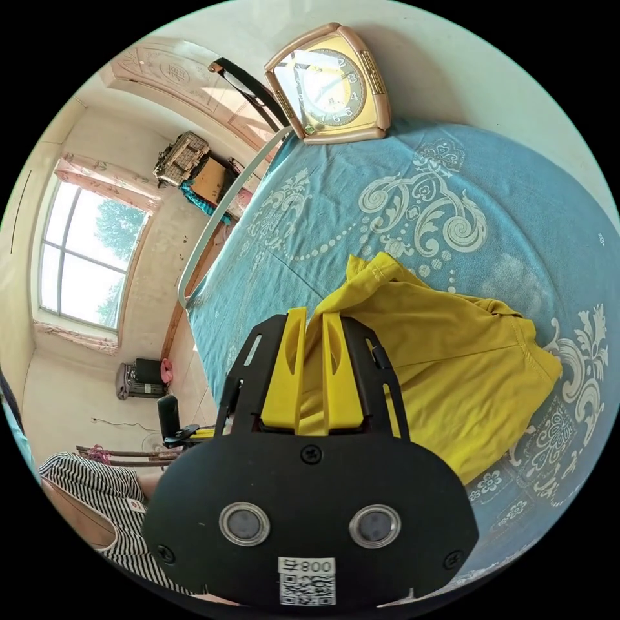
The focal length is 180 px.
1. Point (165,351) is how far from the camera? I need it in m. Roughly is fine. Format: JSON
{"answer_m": 3.07}
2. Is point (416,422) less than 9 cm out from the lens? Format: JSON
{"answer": false}
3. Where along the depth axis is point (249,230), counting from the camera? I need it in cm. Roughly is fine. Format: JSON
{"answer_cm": 58}
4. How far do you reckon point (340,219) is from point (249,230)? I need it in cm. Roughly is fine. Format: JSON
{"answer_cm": 37}
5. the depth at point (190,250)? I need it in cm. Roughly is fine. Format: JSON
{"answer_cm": 243}
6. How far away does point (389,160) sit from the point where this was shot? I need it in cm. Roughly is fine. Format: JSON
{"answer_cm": 30}
